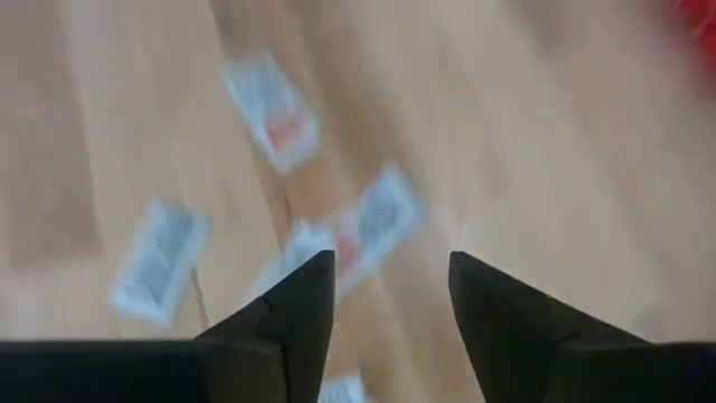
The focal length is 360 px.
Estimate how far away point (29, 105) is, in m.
0.209
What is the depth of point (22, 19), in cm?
22.5
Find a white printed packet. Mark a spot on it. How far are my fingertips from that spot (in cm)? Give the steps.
Where the fingertips would meet: pixel (394, 264), depth: about 10.9 cm
White printed packet: pixel (175, 230), depth: about 18.9 cm
Forward = object depth - fingertip depth = 18.9 - 10.9 = 8.0 cm
Right of the fingertips: about -10.6 cm
Down from the fingertips: about -0.4 cm
Distance = sqrt(forward^2 + right^2 + down^2) = sqrt(8.0^2 + (-10.6)^2 + (-0.4)^2) = 13.3 cm
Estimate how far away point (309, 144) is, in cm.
20.2
